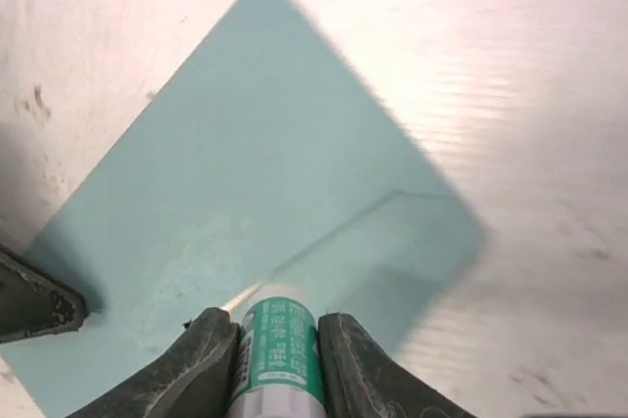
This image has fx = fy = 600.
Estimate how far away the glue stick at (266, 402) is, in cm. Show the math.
Actual size ≈ 1.7 cm
Edge pixels: (230, 396), (326, 413)
Size in the image = √((326 − 230)² + (413 − 396)²) = 97 px
Distance from the camera = focal length × actual size / size in the image = 600 × 1.7 / 97 = 10.5 cm
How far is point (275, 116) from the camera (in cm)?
22.9
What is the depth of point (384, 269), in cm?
22.4
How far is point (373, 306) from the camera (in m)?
0.23
